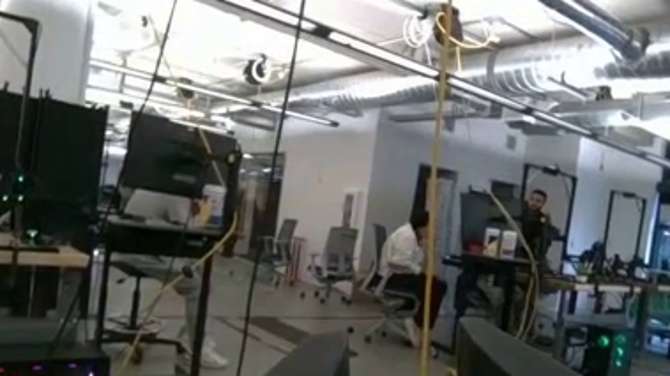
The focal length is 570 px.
Give the depth of pixel (257, 69) relative to the camera.
(A) 5.81m (B) 3.62m
(A)
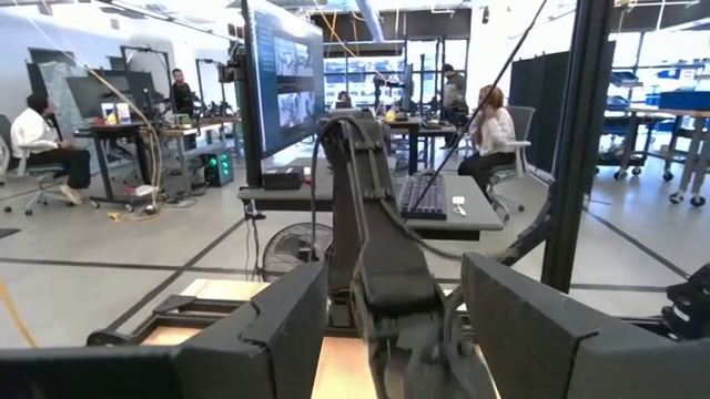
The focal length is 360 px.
Give the depth of pixel (120, 241) relative to the camera.
(A) 3.16m (B) 1.98m
(A)
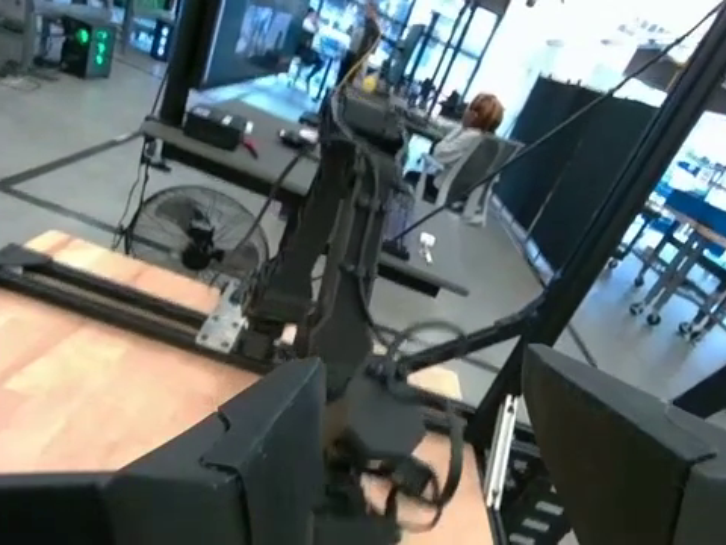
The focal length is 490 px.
Give the depth of pixel (77, 433) relative to the camera.
(A) 0.74m (B) 0.52m (C) 0.36m
(B)
